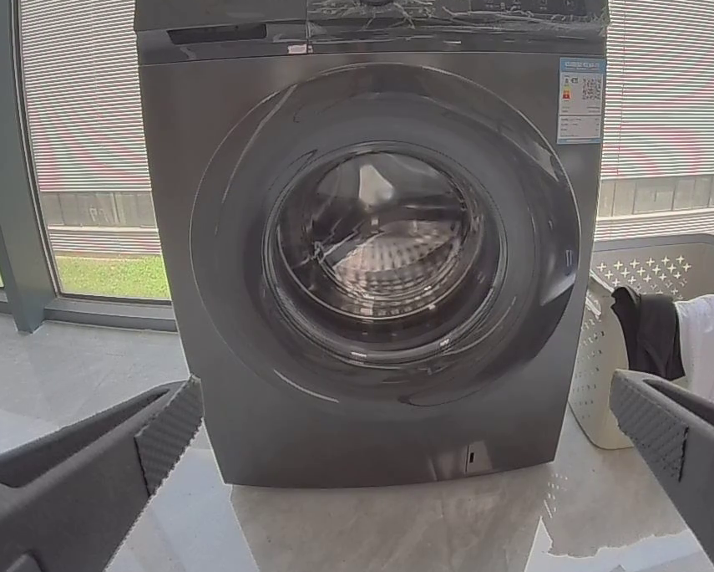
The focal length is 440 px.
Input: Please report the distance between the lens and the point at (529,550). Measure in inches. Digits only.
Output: 26.1
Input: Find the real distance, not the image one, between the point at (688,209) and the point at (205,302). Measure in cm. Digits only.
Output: 132.8
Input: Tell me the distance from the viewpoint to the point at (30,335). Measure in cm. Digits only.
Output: 125.0
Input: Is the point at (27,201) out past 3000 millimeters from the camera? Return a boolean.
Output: false
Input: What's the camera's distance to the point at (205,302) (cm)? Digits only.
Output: 59.6
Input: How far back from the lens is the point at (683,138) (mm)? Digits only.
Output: 994
